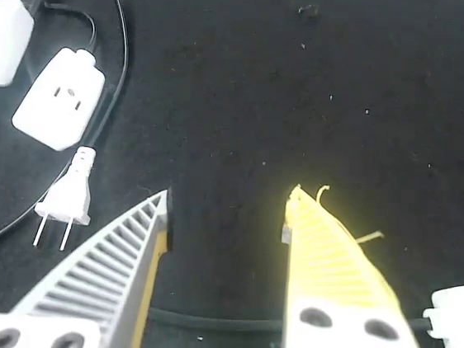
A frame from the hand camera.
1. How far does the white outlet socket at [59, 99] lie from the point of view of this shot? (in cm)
Somewhere near 19 cm.
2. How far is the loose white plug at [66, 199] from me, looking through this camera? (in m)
Roughly 0.18 m.
